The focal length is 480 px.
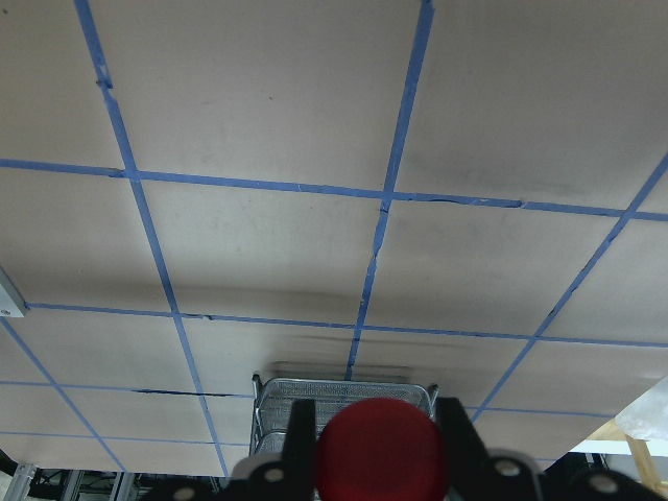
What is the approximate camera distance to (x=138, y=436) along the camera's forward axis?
0.971 m

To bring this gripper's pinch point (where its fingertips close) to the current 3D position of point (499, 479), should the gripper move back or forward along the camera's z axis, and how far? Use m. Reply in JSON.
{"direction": "back", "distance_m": 0.053}

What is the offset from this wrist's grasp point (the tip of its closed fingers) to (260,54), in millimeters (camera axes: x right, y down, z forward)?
(-69, -204, 200)

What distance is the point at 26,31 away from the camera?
34.9 centimetres

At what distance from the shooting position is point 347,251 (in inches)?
20.70

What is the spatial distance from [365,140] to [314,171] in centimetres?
5.7

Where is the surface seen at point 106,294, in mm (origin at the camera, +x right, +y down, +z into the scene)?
(-284, 52, 598)

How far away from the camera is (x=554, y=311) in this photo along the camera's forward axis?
0.605 metres

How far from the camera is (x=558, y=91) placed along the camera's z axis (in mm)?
377

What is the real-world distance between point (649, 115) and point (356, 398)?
1.769 feet

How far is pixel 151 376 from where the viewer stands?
76.3cm

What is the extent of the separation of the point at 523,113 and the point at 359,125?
5.24 inches

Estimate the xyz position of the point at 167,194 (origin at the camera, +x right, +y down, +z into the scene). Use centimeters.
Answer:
(-16.4, -5.6, 46.9)

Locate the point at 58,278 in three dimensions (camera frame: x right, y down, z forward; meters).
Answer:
(-0.329, 0.030, 0.573)

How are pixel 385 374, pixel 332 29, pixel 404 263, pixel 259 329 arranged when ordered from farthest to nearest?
pixel 385 374, pixel 259 329, pixel 404 263, pixel 332 29

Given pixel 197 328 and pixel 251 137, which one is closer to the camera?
pixel 251 137

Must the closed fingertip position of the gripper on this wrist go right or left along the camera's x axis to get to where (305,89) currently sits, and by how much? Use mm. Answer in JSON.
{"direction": "left", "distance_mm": 37}

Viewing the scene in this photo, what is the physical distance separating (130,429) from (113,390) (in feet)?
0.575

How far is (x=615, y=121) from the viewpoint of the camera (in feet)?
1.301

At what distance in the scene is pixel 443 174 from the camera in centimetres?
44.3

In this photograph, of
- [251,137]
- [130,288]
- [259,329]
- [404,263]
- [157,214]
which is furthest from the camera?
[259,329]

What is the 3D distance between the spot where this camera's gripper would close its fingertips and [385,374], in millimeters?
599

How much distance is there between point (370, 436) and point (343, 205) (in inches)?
13.87

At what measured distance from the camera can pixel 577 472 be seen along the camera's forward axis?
10.7 centimetres

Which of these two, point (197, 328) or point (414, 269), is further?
point (197, 328)

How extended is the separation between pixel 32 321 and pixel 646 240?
75.2 centimetres

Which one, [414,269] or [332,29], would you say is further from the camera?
[414,269]
